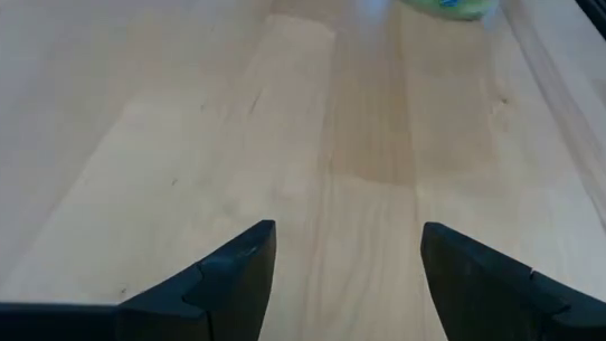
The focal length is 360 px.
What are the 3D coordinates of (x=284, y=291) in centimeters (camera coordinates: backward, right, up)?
(-12.7, -0.7, -4.3)

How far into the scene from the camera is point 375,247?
0.144 metres

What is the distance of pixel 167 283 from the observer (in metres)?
0.067

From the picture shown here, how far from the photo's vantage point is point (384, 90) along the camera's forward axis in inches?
8.32

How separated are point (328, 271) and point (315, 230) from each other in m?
0.017

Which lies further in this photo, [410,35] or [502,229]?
[410,35]

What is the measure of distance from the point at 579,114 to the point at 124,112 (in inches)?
10.56

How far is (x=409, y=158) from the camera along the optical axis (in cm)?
17.9

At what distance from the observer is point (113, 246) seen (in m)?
0.128

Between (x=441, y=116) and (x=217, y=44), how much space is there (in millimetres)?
136

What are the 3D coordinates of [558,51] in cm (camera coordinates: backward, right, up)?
(-27.9, 20.0, 9.3)

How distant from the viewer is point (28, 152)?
0.483 ft

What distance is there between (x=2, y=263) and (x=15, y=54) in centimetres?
11.8

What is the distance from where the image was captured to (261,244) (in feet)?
0.304

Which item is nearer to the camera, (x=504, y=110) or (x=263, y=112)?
(x=263, y=112)

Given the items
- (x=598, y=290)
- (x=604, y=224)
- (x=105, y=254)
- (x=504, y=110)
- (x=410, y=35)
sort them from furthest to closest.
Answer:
1. (x=410, y=35)
2. (x=504, y=110)
3. (x=604, y=224)
4. (x=598, y=290)
5. (x=105, y=254)

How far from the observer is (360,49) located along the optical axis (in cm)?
23.5

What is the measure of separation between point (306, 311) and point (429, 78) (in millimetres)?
167

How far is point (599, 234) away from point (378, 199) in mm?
108

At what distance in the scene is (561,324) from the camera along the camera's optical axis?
2.12 inches

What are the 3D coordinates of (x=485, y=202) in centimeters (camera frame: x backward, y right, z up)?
(-16.8, 8.6, -1.5)

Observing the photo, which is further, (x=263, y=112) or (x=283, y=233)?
(x=263, y=112)

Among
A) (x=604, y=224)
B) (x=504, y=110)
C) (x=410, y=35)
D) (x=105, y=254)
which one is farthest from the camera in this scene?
(x=410, y=35)
